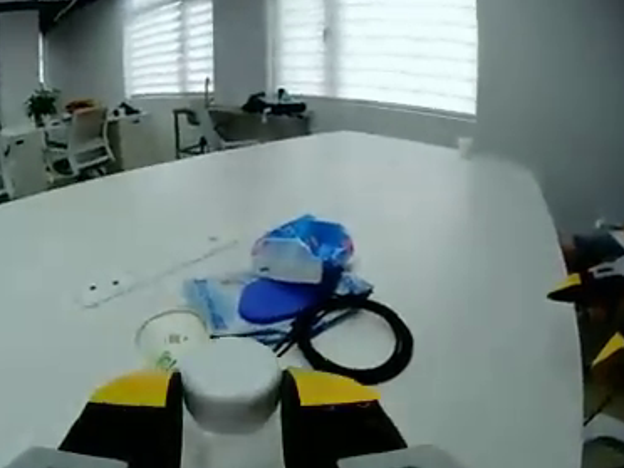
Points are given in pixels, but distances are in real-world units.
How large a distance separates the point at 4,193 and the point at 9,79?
373.8cm

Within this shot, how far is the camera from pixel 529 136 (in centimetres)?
188.6

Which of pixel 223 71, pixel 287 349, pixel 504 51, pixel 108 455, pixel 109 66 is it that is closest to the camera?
pixel 108 455

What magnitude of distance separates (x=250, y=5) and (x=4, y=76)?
4.16m

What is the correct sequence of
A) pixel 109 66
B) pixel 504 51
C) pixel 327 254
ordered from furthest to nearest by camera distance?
1. pixel 109 66
2. pixel 504 51
3. pixel 327 254

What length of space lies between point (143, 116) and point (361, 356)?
337.2cm

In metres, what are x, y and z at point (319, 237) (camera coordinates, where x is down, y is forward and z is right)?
(0.005, 0.497, 0.010)

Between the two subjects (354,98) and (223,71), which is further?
(223,71)

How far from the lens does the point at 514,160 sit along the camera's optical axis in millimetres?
1987

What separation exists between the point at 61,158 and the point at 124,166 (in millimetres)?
639

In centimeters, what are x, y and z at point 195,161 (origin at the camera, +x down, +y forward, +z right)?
(-24.9, 116.6, -40.0)

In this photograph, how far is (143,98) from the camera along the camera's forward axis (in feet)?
12.35

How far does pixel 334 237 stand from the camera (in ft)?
1.71

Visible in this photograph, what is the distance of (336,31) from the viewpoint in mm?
2379

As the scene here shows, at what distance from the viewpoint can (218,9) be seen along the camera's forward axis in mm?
2863

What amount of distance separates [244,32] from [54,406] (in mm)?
3256

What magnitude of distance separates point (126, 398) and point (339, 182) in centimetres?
95.8

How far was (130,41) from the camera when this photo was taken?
3724 millimetres

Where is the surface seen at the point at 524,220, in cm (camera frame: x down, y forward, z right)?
(-2.3, 79.9, 55.3)

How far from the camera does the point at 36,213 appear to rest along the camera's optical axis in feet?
2.10

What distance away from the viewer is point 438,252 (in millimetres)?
613

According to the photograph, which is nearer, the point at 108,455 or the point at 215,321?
the point at 108,455

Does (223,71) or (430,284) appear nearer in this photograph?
(430,284)
